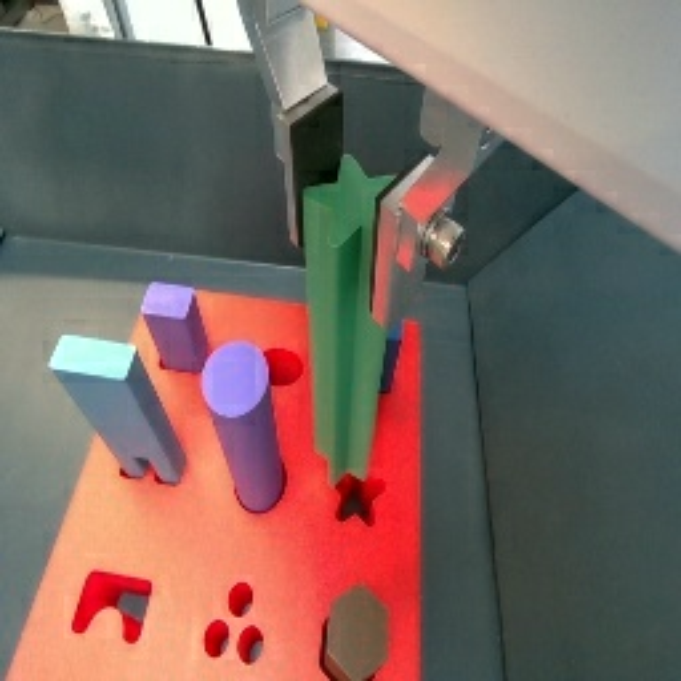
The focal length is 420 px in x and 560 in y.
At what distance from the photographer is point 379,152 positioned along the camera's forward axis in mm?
366

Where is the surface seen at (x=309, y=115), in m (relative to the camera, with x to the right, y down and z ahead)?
(-0.007, -0.053, 0.130)

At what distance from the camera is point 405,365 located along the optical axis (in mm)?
326

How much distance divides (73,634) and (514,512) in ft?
0.970

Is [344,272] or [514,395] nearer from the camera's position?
[344,272]

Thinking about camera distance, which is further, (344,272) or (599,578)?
(599,578)

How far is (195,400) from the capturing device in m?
0.308

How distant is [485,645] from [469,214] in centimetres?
26.9

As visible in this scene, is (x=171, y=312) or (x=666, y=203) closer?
(x=666, y=203)

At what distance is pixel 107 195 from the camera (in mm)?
409

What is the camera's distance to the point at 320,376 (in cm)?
18.9

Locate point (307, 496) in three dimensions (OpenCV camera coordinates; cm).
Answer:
(-1.7, 7.9, 27.9)

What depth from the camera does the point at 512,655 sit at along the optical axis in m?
0.274

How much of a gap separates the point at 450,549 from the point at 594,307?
0.582ft

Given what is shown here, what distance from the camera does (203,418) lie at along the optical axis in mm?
302

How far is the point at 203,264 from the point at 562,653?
0.387 m

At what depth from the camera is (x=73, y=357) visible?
203 mm

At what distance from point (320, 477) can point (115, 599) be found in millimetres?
150

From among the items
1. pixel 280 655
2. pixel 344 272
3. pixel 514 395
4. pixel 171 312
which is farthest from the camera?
pixel 514 395

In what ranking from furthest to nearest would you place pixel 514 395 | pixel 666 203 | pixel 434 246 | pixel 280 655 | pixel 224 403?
pixel 514 395, pixel 280 655, pixel 224 403, pixel 434 246, pixel 666 203

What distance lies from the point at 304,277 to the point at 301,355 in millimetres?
114

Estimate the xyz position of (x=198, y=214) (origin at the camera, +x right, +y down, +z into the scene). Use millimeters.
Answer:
(-134, -94, 412)

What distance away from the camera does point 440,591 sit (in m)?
0.302
